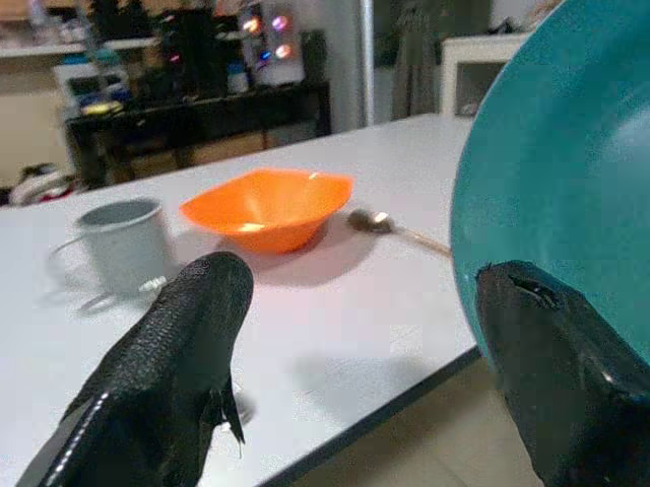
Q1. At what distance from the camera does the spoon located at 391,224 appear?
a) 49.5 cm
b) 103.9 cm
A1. a

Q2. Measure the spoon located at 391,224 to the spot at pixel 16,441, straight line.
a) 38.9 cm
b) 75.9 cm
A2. a

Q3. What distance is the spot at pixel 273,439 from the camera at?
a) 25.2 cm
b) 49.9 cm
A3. a

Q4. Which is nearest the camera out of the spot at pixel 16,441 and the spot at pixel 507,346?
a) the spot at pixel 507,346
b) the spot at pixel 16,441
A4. a

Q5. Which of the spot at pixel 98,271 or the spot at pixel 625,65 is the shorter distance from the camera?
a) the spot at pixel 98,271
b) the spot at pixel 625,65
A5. b

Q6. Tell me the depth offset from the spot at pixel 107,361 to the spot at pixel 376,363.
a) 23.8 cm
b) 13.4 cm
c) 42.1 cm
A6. a

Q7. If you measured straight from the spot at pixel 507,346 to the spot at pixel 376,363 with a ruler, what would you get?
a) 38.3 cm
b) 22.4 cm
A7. b

